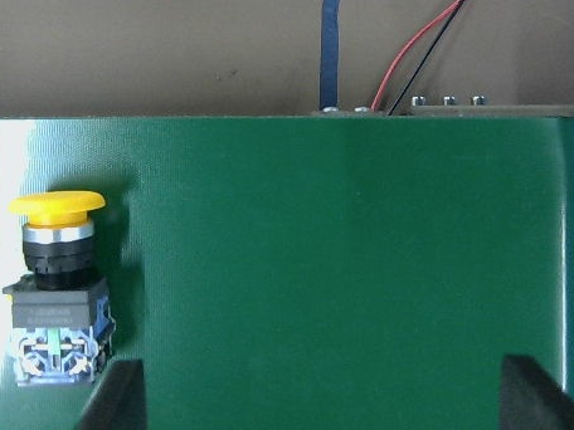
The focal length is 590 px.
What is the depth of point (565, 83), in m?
0.338
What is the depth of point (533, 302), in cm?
26.9
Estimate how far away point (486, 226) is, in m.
0.270
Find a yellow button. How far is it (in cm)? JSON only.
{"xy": [62, 208], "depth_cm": 25.1}
